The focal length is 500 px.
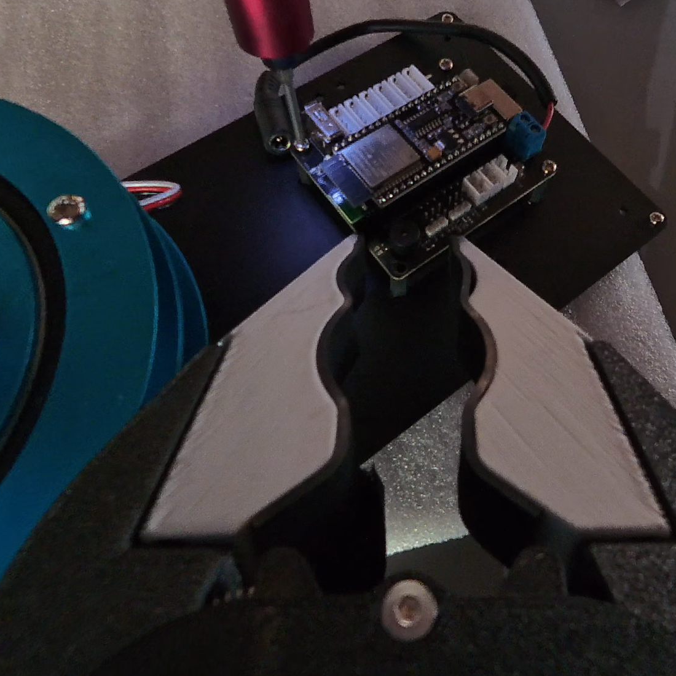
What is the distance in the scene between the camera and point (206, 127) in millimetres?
200

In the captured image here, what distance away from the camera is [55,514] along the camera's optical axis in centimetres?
7.4

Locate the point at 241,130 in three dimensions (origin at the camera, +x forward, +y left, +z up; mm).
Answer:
(187, 34, 79)

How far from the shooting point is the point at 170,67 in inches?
8.31

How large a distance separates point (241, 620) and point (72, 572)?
24 millimetres

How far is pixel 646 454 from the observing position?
2.69 inches

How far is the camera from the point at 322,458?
0.247ft

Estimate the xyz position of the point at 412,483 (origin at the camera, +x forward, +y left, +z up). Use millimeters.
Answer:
(153, -24, -43)

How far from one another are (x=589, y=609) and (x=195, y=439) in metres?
0.057

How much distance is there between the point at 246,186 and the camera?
0.180 m

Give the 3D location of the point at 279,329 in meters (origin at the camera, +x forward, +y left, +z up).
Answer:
(0.100, 0.010, 0.002)

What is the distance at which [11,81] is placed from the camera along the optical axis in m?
0.218

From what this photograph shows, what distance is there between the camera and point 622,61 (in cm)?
19.1

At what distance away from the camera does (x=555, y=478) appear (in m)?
0.068
